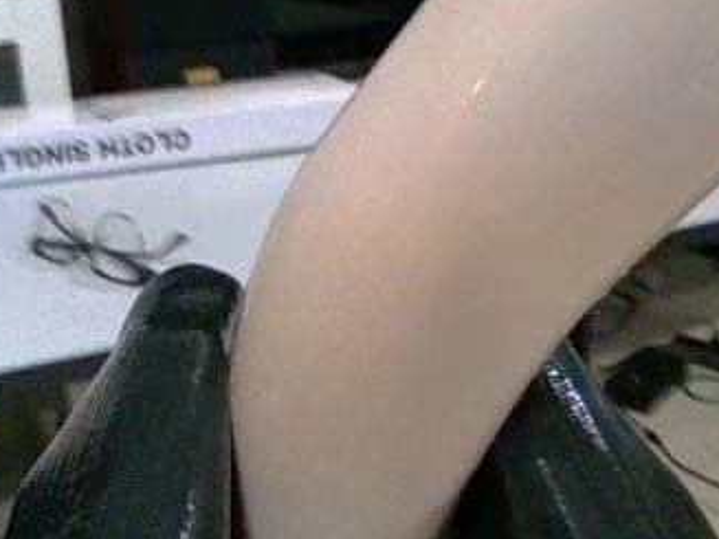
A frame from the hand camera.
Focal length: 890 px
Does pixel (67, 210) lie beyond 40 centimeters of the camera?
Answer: yes
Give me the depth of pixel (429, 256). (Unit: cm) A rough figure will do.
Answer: Close to 6 centimeters.
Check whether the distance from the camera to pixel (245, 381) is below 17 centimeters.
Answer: yes
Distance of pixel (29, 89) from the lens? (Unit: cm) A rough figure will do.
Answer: About 101 centimeters.
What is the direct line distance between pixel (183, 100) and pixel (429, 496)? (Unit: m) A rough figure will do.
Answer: They're about 0.81 meters apart.
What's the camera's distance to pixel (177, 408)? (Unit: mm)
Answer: That's 63 millimeters.
